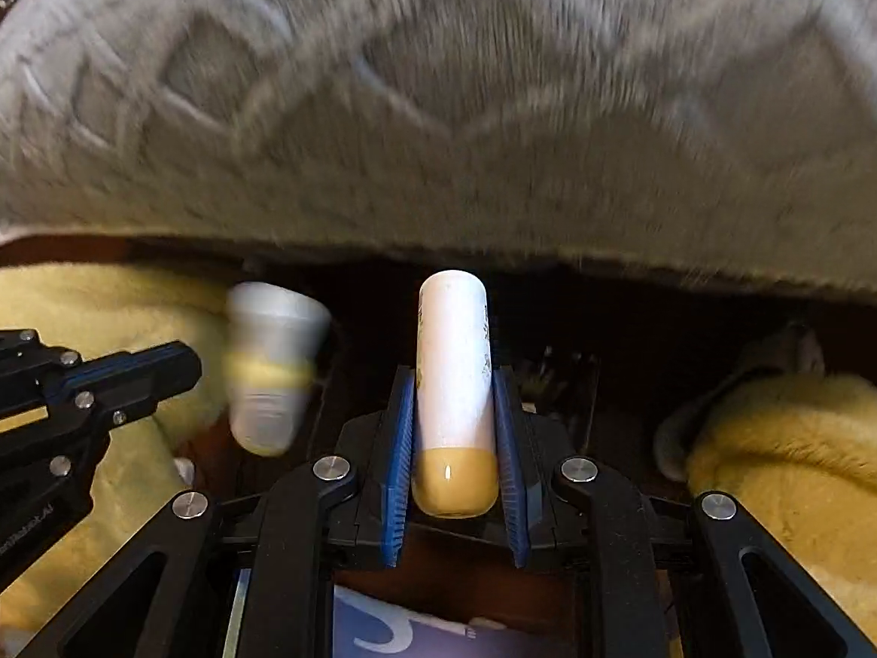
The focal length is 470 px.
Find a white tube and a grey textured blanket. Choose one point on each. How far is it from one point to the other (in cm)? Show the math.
White tube: pixel (455, 354), depth ≈ 11.3 cm
Grey textured blanket: pixel (488, 38), depth ≈ 11.6 cm
Gap in the image plane ≈ 8.5 cm
Depth gap = 11.6 - 11.3 = 0.3 cm
Distance = √(gap in the image plane² + depth gap²) = √(8.5² + 0.3²) = 8.5 cm
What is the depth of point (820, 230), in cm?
14.0
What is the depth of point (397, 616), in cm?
25.6
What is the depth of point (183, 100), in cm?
16.1
